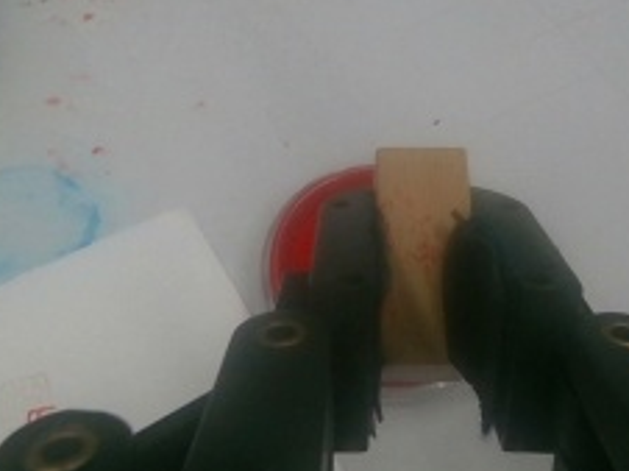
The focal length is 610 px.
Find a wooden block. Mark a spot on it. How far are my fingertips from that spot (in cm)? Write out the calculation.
Where the fingertips would meet: at (417, 257), depth ≈ 11.2 cm
Wooden block: at (421, 174), depth ≈ 10.6 cm
Ahead = object depth - fingertip depth = 10.6 - 11.2 = -0.6 cm
Right of the fingertips ≈ 0.0 cm
Down from the fingertips ≈ -1.5 cm
Total distance = √(ahead² + right² + down²) = √((-0.6)² + 0.0² + (-1.5)²) = 1.6 cm
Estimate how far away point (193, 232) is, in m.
0.206
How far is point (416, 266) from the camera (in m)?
0.098
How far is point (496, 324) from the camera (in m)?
0.080
